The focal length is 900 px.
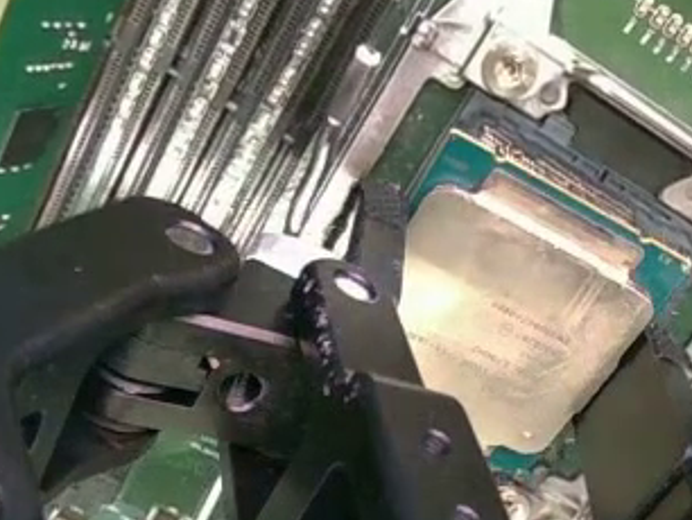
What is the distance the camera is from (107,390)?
0.099 meters

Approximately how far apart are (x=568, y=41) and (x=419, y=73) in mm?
24

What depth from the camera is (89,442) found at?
97mm

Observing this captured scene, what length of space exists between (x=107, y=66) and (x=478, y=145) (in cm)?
6.0

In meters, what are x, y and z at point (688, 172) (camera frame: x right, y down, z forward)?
(0.057, -0.015, 0.148)

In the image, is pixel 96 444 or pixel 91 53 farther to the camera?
pixel 91 53

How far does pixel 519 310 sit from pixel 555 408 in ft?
0.068

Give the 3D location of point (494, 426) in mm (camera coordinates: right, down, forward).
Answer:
(26, 29, 153)

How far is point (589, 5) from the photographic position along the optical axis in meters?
0.142

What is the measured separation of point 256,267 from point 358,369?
2.9 centimetres

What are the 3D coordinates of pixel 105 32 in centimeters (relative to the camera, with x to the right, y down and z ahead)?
(-3.6, -3.4, 14.3)

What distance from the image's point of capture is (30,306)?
84mm

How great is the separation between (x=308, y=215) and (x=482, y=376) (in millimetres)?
41

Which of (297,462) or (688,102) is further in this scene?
(688,102)

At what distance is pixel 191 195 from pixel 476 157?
5.1 centimetres

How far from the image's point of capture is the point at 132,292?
93mm

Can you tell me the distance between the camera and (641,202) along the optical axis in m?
0.147

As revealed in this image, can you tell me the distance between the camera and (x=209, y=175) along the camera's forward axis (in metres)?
0.157

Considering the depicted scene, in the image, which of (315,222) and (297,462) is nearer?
(297,462)

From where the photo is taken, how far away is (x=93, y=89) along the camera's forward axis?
0.150 metres

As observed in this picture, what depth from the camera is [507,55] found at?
0.142 m
